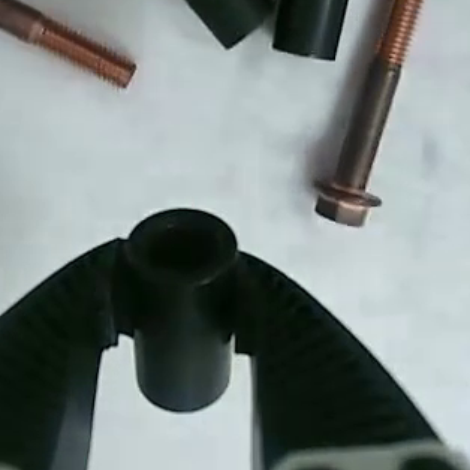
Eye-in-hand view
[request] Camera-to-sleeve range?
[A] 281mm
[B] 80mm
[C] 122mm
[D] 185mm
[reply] [C]
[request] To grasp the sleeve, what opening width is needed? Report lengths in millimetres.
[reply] 17mm.
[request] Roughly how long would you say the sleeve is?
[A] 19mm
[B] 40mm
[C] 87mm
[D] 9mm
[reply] [B]
